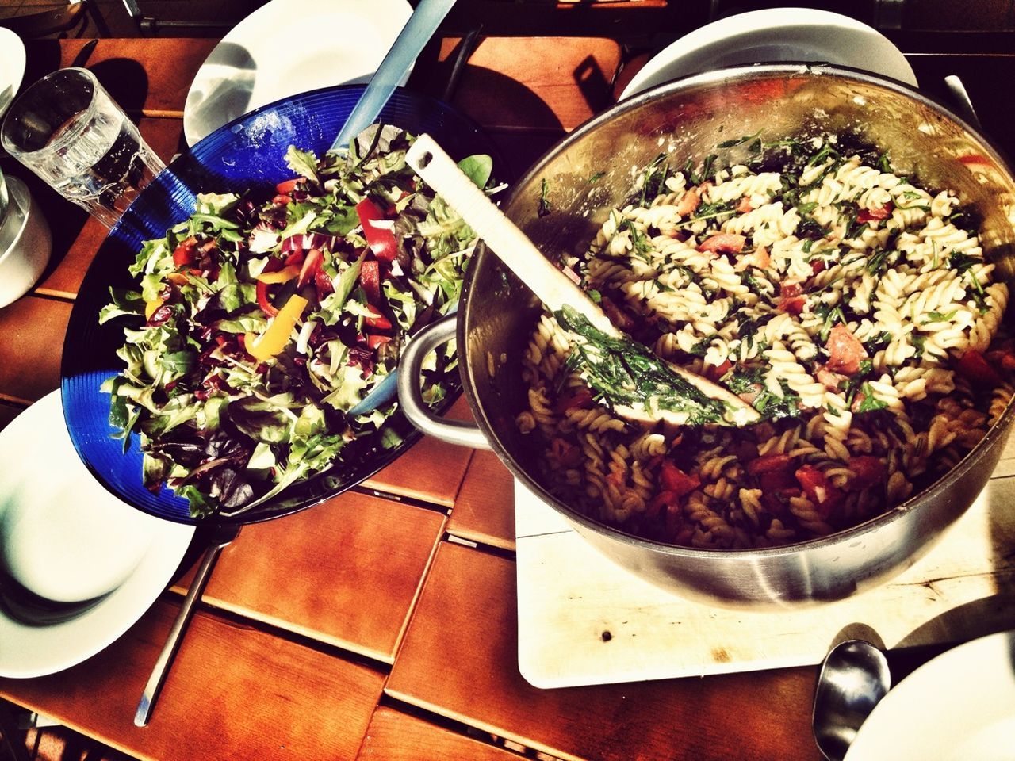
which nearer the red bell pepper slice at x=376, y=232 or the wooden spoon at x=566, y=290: The wooden spoon
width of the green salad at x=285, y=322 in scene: 233 mm
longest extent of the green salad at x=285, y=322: 348 mm
